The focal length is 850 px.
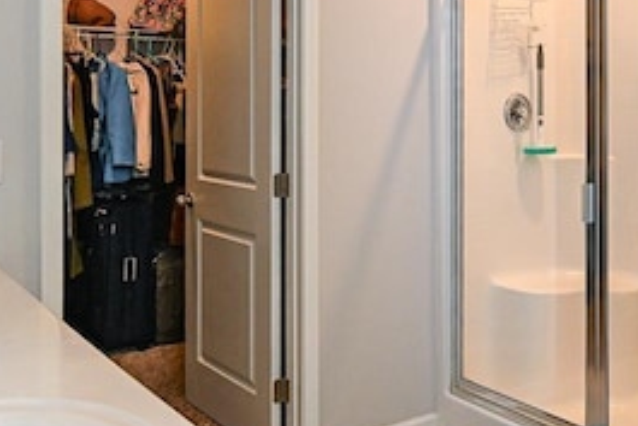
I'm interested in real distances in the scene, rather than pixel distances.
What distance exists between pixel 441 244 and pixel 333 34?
36.4 inches

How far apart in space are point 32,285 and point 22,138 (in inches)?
16.8

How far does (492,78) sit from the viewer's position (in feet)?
11.3

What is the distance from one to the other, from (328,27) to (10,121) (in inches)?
44.2

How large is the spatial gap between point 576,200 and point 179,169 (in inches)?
90.7

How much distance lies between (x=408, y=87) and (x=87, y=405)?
222cm

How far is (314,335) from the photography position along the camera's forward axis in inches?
123

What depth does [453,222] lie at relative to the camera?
133 inches

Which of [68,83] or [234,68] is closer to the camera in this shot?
[234,68]

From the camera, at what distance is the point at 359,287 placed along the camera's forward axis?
10.6 ft

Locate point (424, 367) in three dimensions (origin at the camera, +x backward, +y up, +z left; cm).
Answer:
(-342, -63, -44)

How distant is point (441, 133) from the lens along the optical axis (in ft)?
11.1

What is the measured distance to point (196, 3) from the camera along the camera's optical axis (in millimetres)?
3779

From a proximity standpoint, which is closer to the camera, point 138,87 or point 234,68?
point 234,68

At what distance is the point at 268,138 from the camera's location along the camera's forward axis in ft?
10.5

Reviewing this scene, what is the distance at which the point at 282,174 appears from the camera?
10.4 ft

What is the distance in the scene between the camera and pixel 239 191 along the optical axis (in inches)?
134

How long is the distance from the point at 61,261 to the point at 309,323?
2.91ft

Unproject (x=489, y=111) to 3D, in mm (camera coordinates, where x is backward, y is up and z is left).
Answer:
(-3446, 415, -708)

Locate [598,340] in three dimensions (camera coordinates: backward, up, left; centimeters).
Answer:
(-294, -46, -101)

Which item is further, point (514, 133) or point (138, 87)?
point (138, 87)
